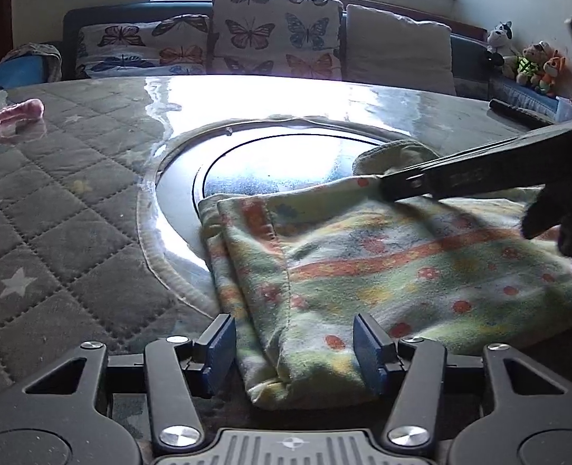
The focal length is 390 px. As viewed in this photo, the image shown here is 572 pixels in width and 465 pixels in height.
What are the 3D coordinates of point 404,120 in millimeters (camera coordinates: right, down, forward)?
(153, -146, 480)

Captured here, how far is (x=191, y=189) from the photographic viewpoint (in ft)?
0.954

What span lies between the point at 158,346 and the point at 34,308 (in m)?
0.124

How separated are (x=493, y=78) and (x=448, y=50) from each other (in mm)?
369

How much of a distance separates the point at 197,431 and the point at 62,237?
20.5 centimetres

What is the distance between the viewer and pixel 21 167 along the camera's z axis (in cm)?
29.1

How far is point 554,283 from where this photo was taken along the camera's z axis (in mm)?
193

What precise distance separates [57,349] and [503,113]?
0.736 metres

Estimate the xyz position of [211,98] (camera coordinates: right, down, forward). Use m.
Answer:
(-0.092, -0.165, 0.462)

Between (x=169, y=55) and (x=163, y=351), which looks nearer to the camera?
(x=163, y=351)

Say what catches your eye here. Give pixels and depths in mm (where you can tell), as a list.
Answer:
- folded green garment (375, 258): 212 mm
- round glass inset (270, 170)
- remote (513, 113): 605 mm

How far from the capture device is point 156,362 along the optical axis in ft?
0.295

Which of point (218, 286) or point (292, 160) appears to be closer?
point (218, 286)

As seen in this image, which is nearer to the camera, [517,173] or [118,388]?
[118,388]

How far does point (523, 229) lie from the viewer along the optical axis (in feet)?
0.662

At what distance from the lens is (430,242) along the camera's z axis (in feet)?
0.736

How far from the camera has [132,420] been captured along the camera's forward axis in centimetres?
13.4

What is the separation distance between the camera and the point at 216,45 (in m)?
1.611
